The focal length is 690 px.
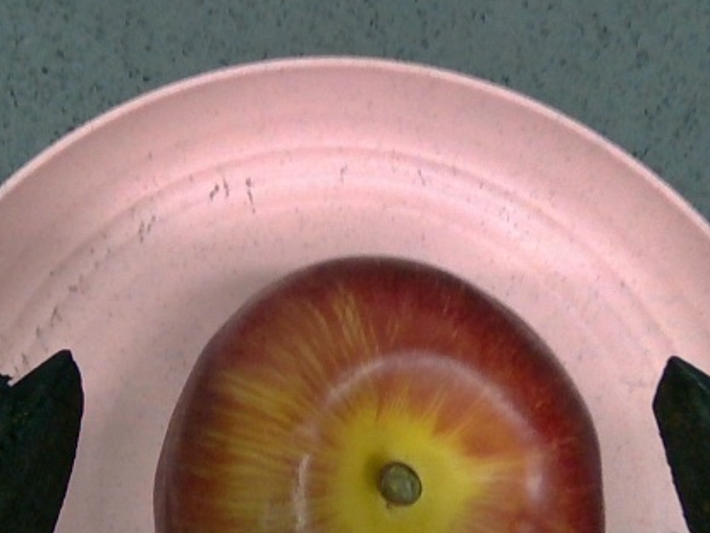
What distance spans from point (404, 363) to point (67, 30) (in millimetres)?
171

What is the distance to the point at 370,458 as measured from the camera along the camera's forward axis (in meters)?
0.101

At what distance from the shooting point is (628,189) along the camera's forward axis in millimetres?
191

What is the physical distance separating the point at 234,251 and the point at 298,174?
0.028 metres

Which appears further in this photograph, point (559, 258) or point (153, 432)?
point (559, 258)

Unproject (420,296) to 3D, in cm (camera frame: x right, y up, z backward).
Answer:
(1.0, -0.5, -11.1)

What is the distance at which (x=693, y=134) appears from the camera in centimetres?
24.0

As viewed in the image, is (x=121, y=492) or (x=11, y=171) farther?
(x=11, y=171)

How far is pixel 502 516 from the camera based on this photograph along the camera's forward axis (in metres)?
0.103

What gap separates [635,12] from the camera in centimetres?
25.9

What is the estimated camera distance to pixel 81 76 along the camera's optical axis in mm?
205

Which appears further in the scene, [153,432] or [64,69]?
[64,69]

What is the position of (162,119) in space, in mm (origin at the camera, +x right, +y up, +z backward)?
(-50, 38, -173)

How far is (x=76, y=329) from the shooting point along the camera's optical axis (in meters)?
0.164

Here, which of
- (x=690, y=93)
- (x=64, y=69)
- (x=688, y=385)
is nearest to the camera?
(x=688, y=385)

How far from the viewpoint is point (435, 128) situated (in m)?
0.193

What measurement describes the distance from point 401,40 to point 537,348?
0.490 ft

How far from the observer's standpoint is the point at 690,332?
0.187m

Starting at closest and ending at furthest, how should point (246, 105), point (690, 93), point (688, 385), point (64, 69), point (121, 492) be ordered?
point (688, 385) → point (121, 492) → point (246, 105) → point (64, 69) → point (690, 93)

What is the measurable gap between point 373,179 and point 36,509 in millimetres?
131

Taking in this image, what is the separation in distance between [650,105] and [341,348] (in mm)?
185

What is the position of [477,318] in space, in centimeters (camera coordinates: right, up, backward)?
(1.9, -0.8, -11.1)

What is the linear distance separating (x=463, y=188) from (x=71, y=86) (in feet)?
0.401
